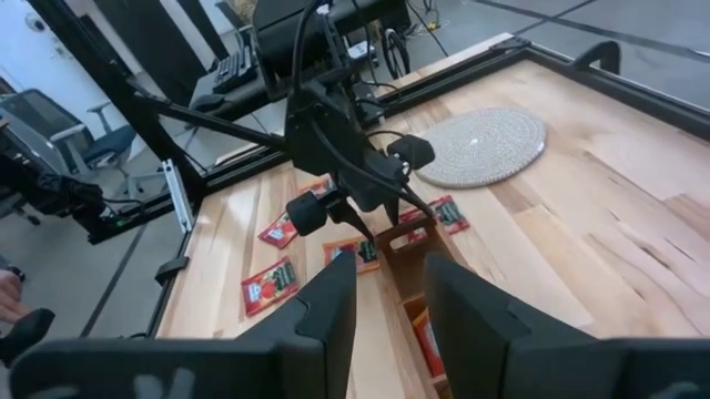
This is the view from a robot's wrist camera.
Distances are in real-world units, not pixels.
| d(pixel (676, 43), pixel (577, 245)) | 263.3 cm. |
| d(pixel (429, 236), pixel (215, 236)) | 40.4 cm. |
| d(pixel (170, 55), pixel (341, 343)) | 434.4 cm. |
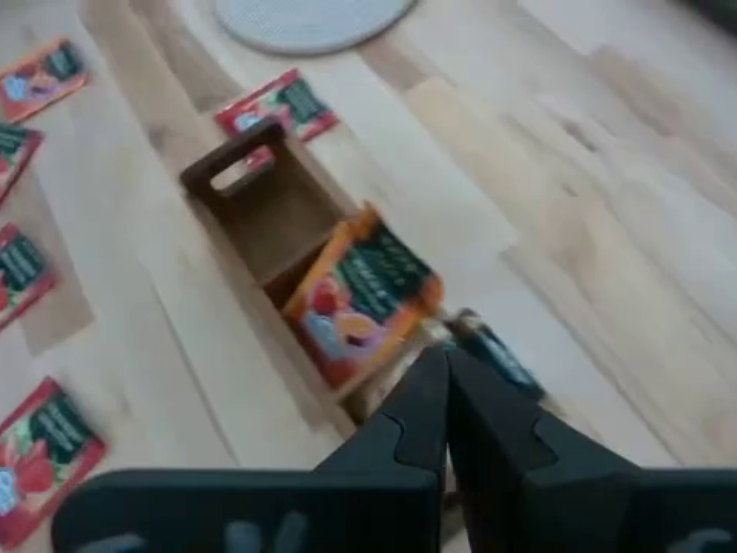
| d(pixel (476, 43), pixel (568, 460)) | 38.9 cm. |
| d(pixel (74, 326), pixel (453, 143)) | 28.5 cm. |
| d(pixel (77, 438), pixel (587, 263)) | 32.6 cm. |
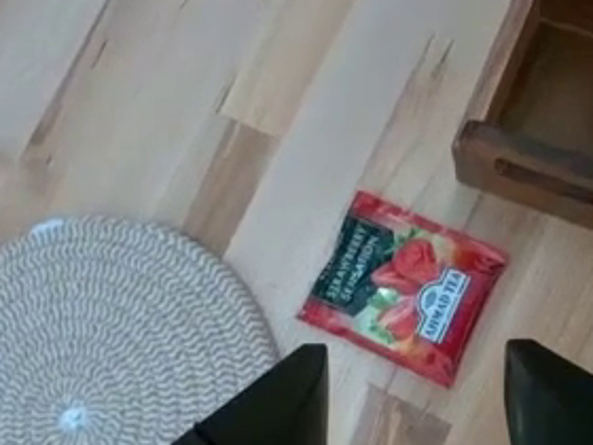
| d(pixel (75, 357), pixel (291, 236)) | 11.8 cm. |
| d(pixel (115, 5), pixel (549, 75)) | 23.2 cm. |
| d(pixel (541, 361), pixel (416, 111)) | 24.3 cm. |
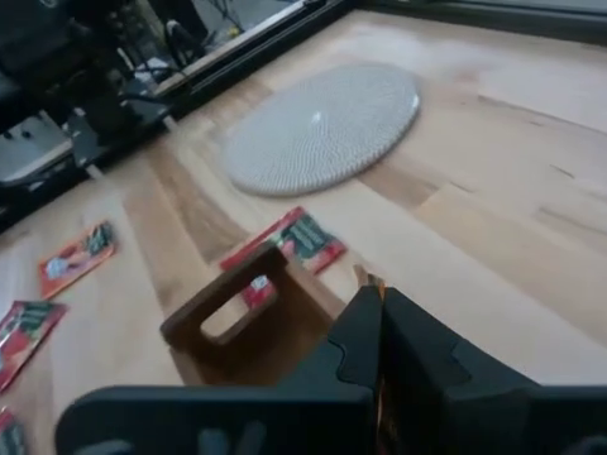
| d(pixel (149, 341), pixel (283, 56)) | 42.1 cm. |
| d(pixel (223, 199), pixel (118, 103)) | 23.4 cm. |
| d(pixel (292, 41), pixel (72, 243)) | 37.4 cm. |
